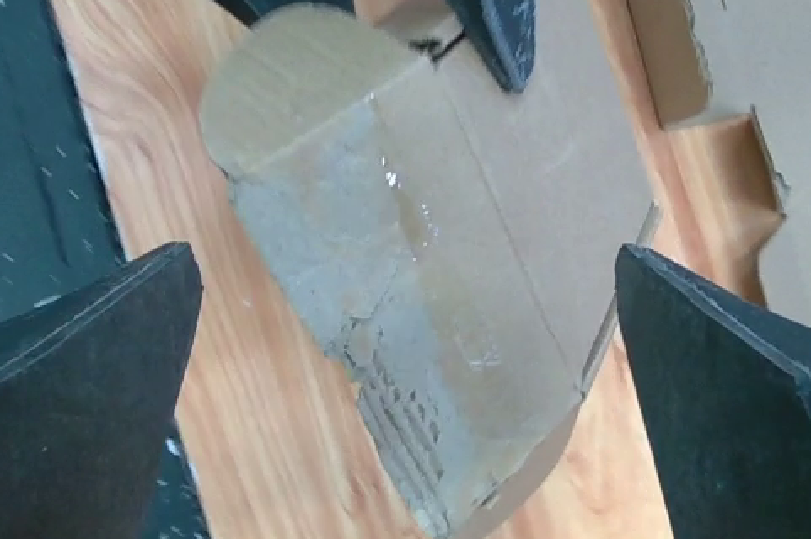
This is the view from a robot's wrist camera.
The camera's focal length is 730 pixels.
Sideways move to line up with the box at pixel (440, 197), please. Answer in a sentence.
Seen from the wrist camera, the box at pixel (440, 197) is offset from the fingertips by 13 mm to the right.
